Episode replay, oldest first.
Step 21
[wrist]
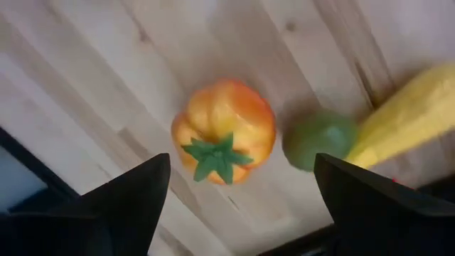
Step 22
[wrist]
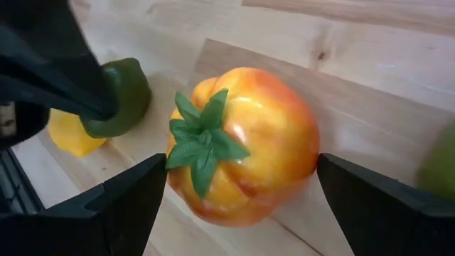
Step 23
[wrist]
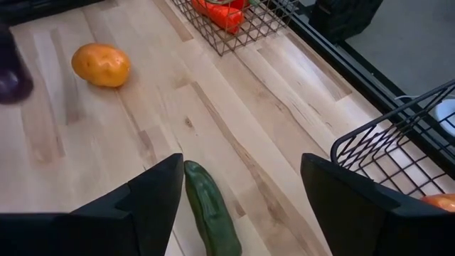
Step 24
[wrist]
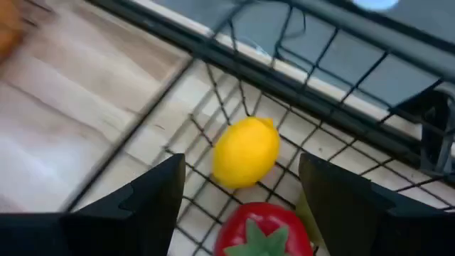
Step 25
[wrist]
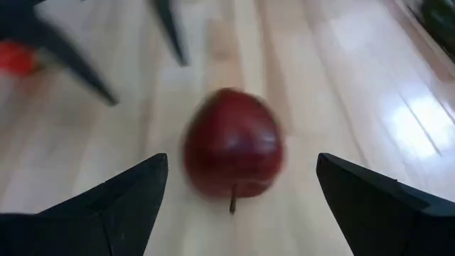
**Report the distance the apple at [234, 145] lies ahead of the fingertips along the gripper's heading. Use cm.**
2.3cm ahead.

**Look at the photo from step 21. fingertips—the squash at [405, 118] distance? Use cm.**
13.8cm in a straight line.

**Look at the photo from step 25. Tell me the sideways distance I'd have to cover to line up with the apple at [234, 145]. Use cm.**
About 0.6cm to the left, I think.

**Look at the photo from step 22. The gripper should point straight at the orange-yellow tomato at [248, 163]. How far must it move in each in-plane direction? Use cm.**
Just 0.1cm to the left and 0.8cm up.

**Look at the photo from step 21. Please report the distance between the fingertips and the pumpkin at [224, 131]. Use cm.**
The pumpkin at [224, 131] is 4.9cm away.

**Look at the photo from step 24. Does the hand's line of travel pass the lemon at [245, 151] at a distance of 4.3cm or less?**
Yes

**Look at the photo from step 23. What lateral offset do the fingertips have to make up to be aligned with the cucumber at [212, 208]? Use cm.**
Just about 2.6cm to the left.

